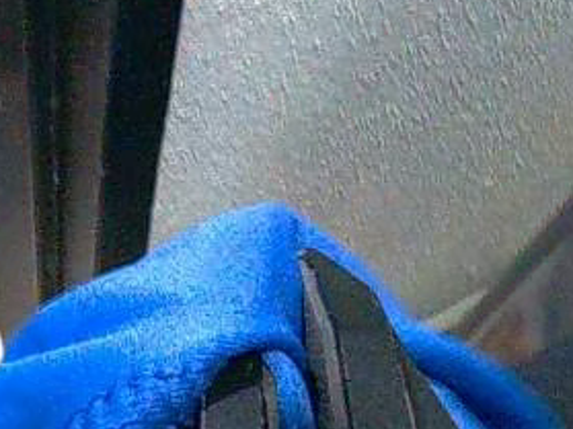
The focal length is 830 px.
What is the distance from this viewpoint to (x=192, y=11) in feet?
0.836

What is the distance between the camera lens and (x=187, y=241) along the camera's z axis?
0.354ft

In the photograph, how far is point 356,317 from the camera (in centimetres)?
9.3

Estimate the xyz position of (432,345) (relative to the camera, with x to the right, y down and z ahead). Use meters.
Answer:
(0.019, 0.018, 0.117)

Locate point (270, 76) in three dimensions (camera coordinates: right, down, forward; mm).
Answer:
(-6, -51, 307)

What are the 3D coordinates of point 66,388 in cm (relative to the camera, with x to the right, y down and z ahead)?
(-2.2, 1.7, 8.2)

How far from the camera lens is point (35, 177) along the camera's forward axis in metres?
0.348

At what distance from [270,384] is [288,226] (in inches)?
1.33

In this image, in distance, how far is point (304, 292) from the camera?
0.099 m

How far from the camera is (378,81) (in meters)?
0.351

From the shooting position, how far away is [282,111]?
0.332 meters

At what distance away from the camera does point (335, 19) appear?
0.301m

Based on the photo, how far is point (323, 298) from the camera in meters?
0.096
